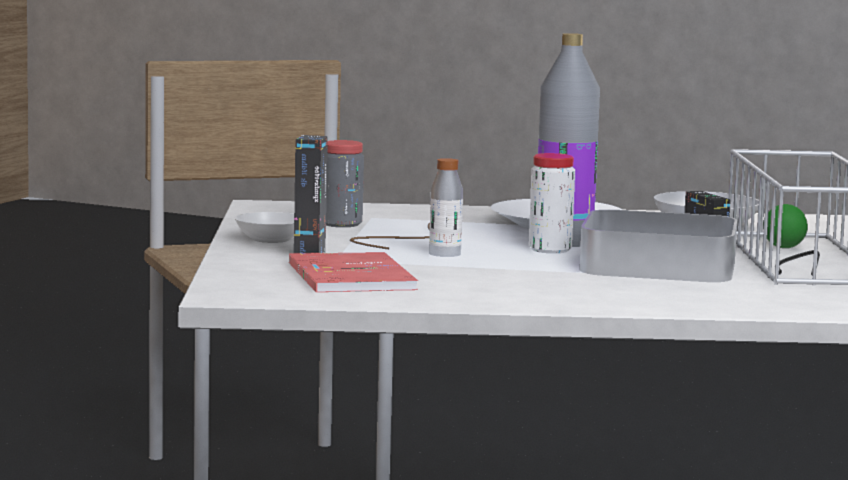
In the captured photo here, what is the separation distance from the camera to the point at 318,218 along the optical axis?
9.217 feet

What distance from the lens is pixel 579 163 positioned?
2947mm

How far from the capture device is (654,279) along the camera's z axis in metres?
2.745

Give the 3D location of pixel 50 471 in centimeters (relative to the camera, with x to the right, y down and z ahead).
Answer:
(-77.9, 48.3, 418.0)

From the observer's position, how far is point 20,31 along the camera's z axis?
24.460 feet

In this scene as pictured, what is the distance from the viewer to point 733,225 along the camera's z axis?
287.8 centimetres

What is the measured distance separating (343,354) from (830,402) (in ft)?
4.141

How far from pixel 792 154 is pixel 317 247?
2.531 feet

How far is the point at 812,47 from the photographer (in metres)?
6.295

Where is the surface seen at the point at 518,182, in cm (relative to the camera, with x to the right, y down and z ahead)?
(31.9, -19.4, 677.4)

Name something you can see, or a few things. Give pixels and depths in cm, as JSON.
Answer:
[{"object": "jar", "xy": [344, 183], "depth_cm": 306.0}]

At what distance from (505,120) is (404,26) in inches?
19.05

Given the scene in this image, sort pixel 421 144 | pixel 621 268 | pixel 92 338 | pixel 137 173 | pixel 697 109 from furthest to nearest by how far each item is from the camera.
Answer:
pixel 137 173
pixel 421 144
pixel 697 109
pixel 92 338
pixel 621 268

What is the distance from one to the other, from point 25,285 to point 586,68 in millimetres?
3411

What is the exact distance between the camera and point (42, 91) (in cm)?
750.8

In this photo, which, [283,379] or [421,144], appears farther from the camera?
[421,144]

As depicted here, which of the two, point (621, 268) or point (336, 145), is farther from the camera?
point (336, 145)

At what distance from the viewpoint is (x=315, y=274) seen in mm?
2645
